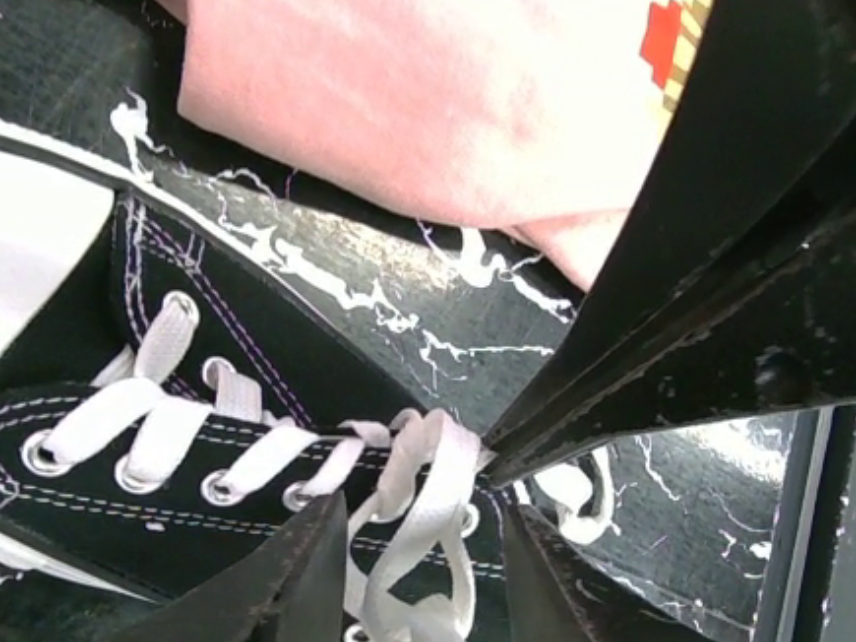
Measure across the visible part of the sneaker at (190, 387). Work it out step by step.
Physical size ≈ 8.4 cm
Edge pixels: (51, 574), (271, 279)
Apparent size = √((271 - 51)² + (574 - 279)²) = 368 px
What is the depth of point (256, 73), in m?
0.20
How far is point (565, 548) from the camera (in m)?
0.11
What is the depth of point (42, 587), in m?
0.18
